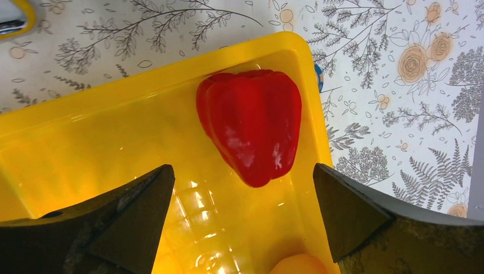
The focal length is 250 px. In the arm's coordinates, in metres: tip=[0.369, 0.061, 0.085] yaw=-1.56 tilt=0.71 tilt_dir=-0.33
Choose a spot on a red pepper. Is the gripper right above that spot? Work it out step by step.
Red pepper: pixel (249, 100)
Going straight down, the gripper lands at: (235, 160)
Gap right in the image ≈ 0.008 m
Gap up in the image ≈ 0.041 m
Image right, in the arm's axes = (cos(yaw), sin(yaw)) = (cos(-1.56), sin(-1.56)) = (0.011, -1.000)
Image up, in the arm's axes = (-sin(yaw), cos(yaw)) = (1.000, 0.011)
Move = gap right * image right + gap up * image up = 0.008 * (0.011, -1.000) + 0.041 * (1.000, 0.011) = (0.041, -0.008) m
Target = tip + move = (0.369, 0.061) + (0.041, -0.008) = (0.410, 0.053) m
Distance to move = sqrt(0.041^2 + (-0.008)^2) = 0.042 m
Lined up (within 0.02 m)? 0.042 >= 0.02, so no
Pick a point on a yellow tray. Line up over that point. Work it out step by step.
Yellow tray: pixel (84, 141)
Going straight down, the gripper lands at: (235, 160)
Gap right in the image ≈ -0.109 m
Gap up in the image ≈ 0.009 m
Image right, in the arm's axes = (cos(yaw), sin(yaw)) = (cos(-1.56), sin(-1.56)) = (0.011, -1.000)
Image up, in the arm's axes = (-sin(yaw), cos(yaw)) = (1.000, 0.011)
Move = gap right * image right + gap up * image up = -0.109 * (0.011, -1.000) + 0.009 * (1.000, 0.011) = (0.008, 0.109) m
Target = tip + move = (0.369, 0.061) + (0.008, 0.109) = (0.377, 0.170) m
Distance to move = sqrt(0.008^2 + 0.109^2) = 0.109 m
Lined up already (within 0.02 m)? 0.109 >= 0.02, so no
